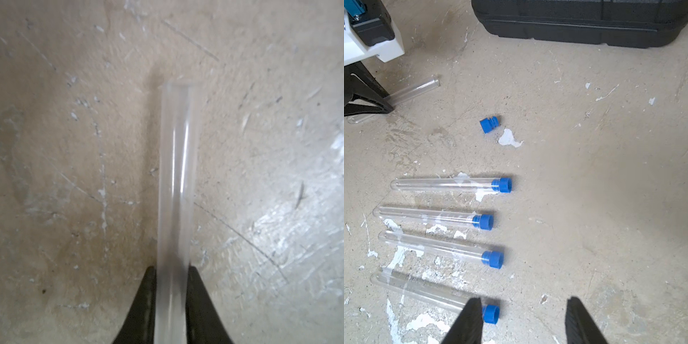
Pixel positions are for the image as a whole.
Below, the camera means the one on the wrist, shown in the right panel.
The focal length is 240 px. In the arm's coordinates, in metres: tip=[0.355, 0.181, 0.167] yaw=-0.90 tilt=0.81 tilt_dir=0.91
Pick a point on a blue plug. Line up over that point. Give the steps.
Blue plug: at (501, 184)
Where the gripper would land: (560, 282)
Offset right in the picture ~ -0.058 m
Offset up in the picture ~ 0.092 m
Picture right, in the arm's axes = (cos(yaw), sin(yaw)) = (cos(-0.90), sin(-0.90)) = (0.622, -0.783)
Picture up, in the arm's axes = (-sin(yaw), cos(yaw)) = (0.783, 0.622)
Move = offset right * picture right + offset up * picture up = -0.058 * (0.622, -0.783) + 0.092 * (0.783, 0.622) = (0.036, 0.103) m
New position = tip + move = (0.355, 0.181) + (0.036, 0.103) = (0.391, 0.284) m
Distance to move = sqrt(0.036**2 + 0.103**2) = 0.109 m
Already lined up (within 0.02 m)? 0.109 >= 0.02, so no
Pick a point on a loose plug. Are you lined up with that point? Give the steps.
Loose plug: at (489, 124)
Where the gripper would land: (560, 282)
Offset right in the picture ~ -0.076 m
Offset up in the picture ~ 0.164 m
Picture right, in the arm's axes = (cos(yaw), sin(yaw)) = (cos(-0.90), sin(-0.90)) = (0.622, -0.783)
Picture up, in the arm's axes = (-sin(yaw), cos(yaw)) = (0.783, 0.622)
Move = offset right * picture right + offset up * picture up = -0.076 * (0.622, -0.783) + 0.164 * (0.783, 0.622) = (0.081, 0.162) m
New position = tip + move = (0.355, 0.181) + (0.081, 0.162) = (0.436, 0.343) m
Distance to move = sqrt(0.081**2 + 0.162**2) = 0.181 m
Lined up (within 0.02 m)? 0.181 >= 0.02, so no
